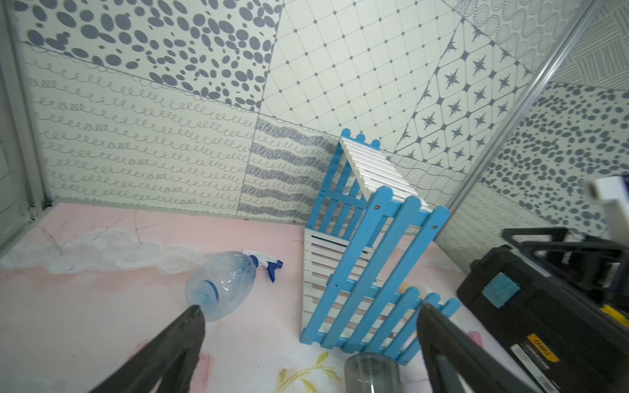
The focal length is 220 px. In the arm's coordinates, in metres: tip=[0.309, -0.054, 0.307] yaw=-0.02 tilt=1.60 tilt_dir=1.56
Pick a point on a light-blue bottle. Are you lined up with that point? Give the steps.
Light-blue bottle: at (219, 285)
Where the gripper would land if lowered straight down: below the picture
Offset right in the picture: about -0.080 m
Offset up in the picture: about 0.174 m
Picture right, in the arm's axes = (cos(yaw), sin(yaw)) = (cos(-0.02), sin(-0.02)) = (1.000, -0.020)
Picture up, in the arm's axes = (-sin(yaw), cos(yaw)) = (0.020, 1.000)
Move = offset right * picture right + offset up * picture up = -0.080 * (1.000, -0.020) + 0.174 * (0.020, 1.000) = (-0.077, 0.176) m
Goal = tip + move = (0.309, -0.054) + (-0.077, 0.176) = (0.232, 0.122) m
Length of the move = sqrt((-0.077)^2 + 0.176^2) = 0.192 m
Lined up (within 0.02 m)? 0.192 >= 0.02, so no
